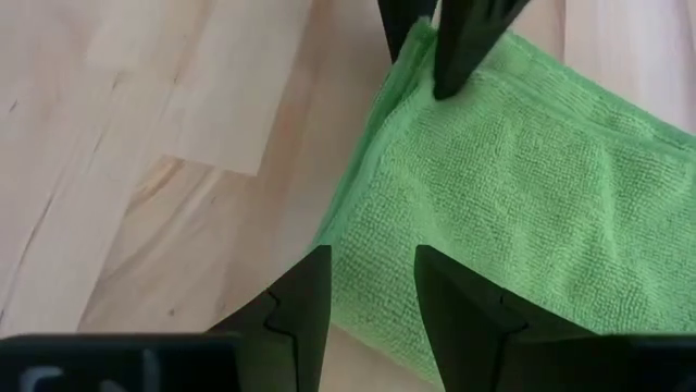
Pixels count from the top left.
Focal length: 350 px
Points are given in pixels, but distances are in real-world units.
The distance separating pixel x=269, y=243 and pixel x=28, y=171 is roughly 10.2 centimetres.
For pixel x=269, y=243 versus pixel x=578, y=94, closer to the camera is pixel x=269, y=243.
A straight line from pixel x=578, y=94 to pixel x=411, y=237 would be 11.5 centimetres long.
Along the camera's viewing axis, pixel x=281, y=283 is 7.8 centimetres out.
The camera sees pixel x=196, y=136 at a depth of 15.5 centimetres.
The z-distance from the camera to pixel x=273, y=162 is 15.6 centimetres.
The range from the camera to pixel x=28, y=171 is 14.3 centimetres.
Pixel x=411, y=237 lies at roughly 13.7 centimetres from the camera.
